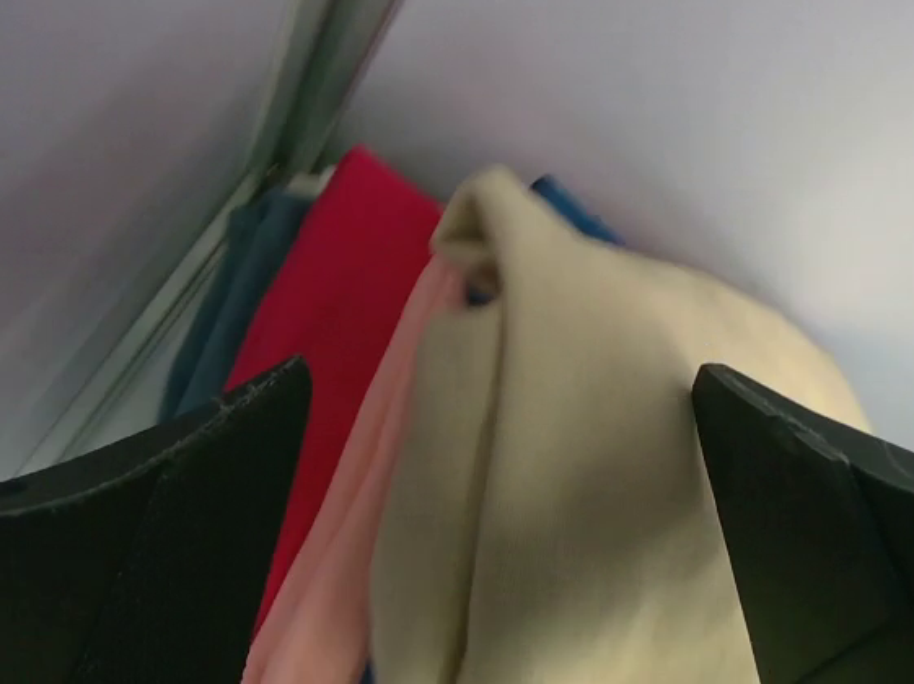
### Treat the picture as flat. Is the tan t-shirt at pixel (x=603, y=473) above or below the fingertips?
Below.

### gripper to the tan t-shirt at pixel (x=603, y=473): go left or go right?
Right.

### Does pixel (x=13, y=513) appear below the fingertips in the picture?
Yes.

